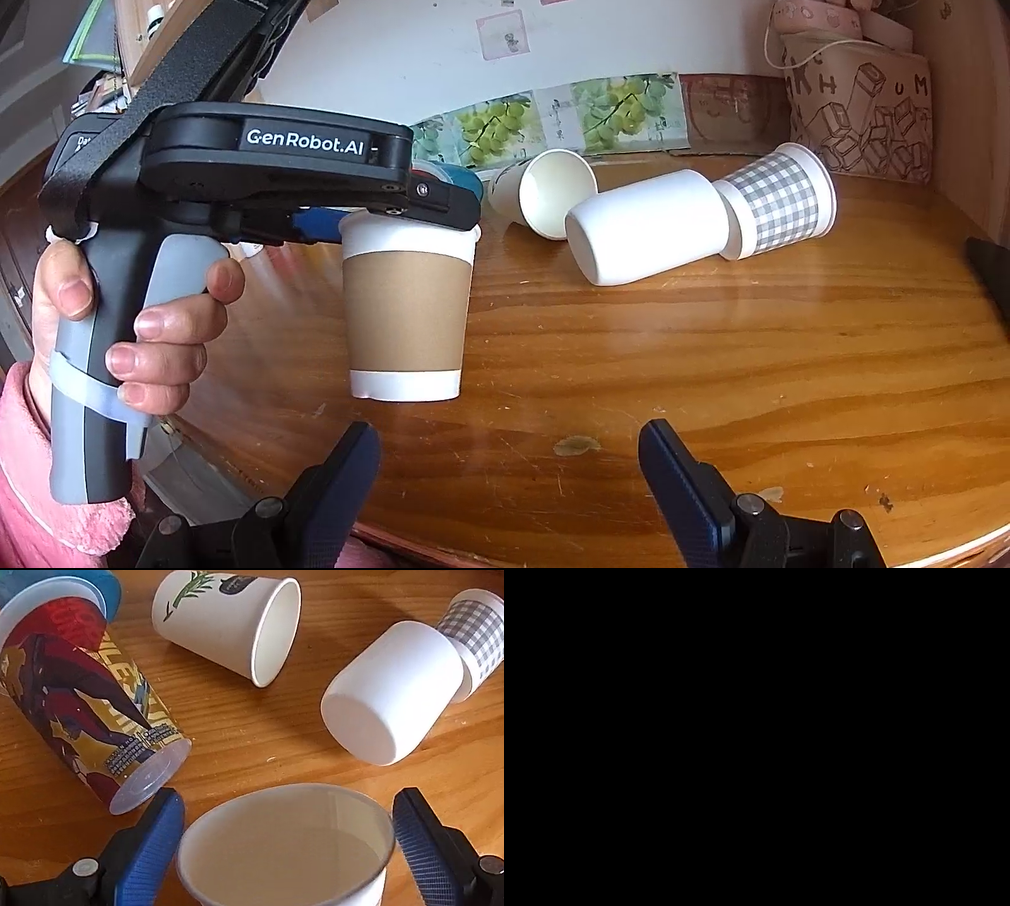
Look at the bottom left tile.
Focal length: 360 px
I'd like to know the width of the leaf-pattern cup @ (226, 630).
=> 5.7 centimetres.
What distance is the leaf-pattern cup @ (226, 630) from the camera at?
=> 20.3 centimetres.
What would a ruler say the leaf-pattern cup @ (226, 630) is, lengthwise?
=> 10.0 centimetres.
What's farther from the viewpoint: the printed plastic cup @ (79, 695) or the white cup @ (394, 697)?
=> The white cup.
